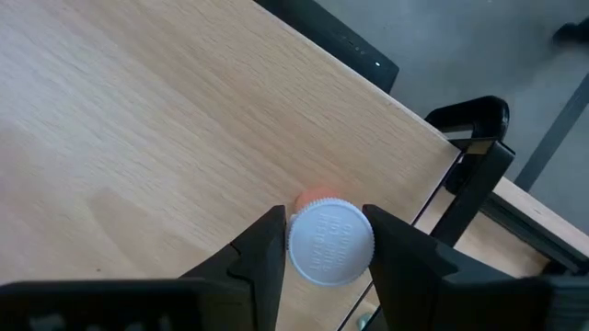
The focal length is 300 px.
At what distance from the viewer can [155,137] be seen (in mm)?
145

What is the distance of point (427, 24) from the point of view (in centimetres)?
108.9

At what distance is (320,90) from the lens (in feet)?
0.483

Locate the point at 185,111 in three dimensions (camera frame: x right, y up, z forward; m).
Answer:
(-0.056, 0.026, 0.145)

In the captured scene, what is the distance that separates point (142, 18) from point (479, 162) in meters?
0.166

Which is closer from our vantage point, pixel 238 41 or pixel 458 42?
pixel 238 41

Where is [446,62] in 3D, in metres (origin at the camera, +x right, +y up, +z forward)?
(0.541, 0.379, 1.098)

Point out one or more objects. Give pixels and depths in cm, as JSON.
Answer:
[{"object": "red medicine bottle", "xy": [329, 238], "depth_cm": 8.6}]

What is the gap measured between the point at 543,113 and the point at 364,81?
4.377 feet

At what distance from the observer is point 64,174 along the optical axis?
0.144m

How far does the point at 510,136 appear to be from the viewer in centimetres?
112.3

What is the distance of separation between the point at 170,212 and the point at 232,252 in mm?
92

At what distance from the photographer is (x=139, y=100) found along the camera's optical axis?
0.144 metres

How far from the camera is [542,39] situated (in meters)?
1.116

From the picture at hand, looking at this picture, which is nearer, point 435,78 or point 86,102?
point 86,102

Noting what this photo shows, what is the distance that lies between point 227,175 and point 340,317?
0.093 metres

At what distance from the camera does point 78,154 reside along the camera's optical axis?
144mm
